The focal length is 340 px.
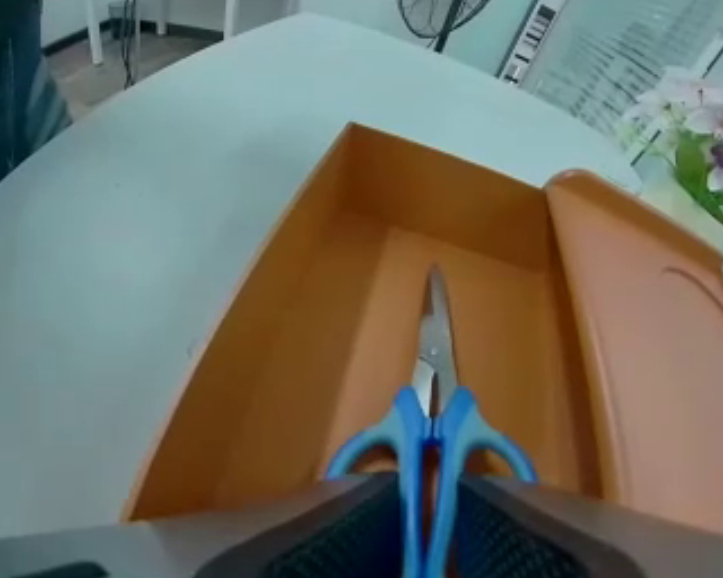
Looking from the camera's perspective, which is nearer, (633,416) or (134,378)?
(633,416)

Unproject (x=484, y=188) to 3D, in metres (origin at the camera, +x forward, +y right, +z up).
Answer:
(0.175, 0.065, 0.056)

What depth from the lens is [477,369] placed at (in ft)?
0.531

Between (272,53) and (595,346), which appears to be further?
(272,53)

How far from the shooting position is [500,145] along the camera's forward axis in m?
0.380

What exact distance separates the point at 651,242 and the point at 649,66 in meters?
0.649

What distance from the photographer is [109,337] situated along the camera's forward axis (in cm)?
14.5

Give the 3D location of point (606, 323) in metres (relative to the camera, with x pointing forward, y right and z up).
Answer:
(0.112, 0.095, -0.013)

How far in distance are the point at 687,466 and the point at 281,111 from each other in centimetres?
37.1

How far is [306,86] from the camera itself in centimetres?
34.6

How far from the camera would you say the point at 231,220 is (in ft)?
0.669

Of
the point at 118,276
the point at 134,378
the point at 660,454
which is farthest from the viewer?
the point at 118,276

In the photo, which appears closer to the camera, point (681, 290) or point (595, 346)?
point (595, 346)

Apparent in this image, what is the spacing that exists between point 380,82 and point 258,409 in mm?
420

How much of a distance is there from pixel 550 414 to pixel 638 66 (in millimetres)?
819

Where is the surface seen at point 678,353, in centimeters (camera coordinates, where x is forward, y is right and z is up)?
(11.3, 14.4, -2.8)

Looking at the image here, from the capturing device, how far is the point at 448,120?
1.263ft

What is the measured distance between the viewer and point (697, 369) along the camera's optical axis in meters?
0.110

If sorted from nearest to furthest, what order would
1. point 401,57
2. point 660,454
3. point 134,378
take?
point 660,454, point 134,378, point 401,57

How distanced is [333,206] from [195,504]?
15.6 centimetres

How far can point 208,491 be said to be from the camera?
0.368 feet

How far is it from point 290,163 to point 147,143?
110mm

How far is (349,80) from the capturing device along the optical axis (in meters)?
0.386
